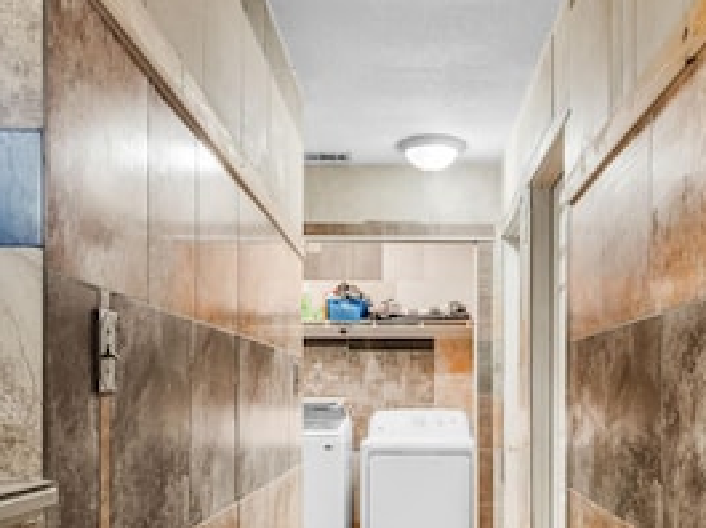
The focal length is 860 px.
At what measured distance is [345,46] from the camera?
126 inches

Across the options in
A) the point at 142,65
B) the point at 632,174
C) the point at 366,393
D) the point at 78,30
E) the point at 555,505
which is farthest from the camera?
the point at 366,393

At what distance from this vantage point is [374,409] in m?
5.59

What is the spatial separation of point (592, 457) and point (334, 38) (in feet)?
5.71

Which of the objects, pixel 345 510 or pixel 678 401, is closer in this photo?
pixel 678 401

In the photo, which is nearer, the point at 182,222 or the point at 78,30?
the point at 78,30

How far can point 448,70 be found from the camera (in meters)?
3.40

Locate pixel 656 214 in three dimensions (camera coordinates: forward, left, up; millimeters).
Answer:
(1660, -592, 92)

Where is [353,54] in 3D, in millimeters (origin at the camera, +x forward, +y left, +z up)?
(3284, -11, 735)

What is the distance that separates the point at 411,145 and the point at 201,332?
2488mm

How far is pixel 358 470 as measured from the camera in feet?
17.2

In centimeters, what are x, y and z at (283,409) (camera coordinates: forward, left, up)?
(292, 23, -50)

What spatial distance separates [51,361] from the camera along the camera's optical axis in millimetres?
1120

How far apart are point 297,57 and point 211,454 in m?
1.86

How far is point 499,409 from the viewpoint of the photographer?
461 centimetres

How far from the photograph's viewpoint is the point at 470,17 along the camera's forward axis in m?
2.96

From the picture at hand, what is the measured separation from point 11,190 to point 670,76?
3.71 feet

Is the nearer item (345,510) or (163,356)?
(163,356)

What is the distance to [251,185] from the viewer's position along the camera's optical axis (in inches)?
96.8

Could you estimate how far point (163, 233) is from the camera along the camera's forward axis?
1611 mm

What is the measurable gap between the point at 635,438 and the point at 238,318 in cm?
104

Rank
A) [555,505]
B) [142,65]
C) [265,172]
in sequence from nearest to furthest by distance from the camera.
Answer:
[142,65] < [265,172] < [555,505]

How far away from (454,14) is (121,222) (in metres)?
1.85
